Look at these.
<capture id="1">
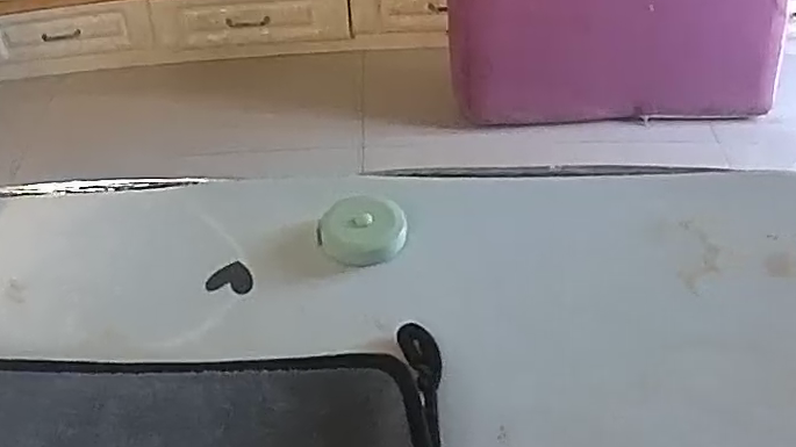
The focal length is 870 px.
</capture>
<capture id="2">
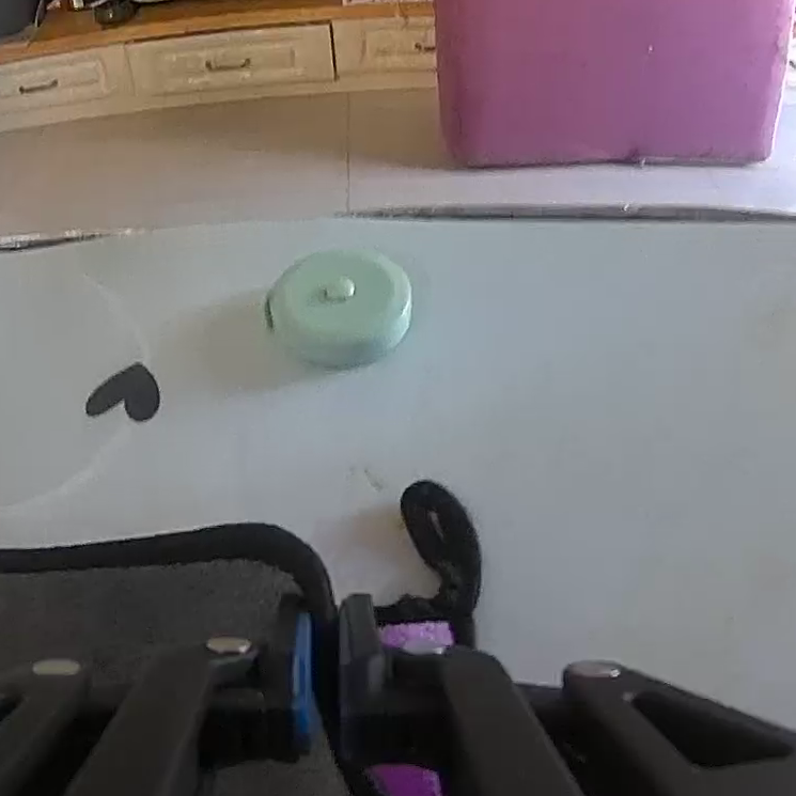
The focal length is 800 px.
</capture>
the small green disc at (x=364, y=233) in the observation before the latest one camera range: 50cm
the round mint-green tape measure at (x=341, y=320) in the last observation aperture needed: 5cm
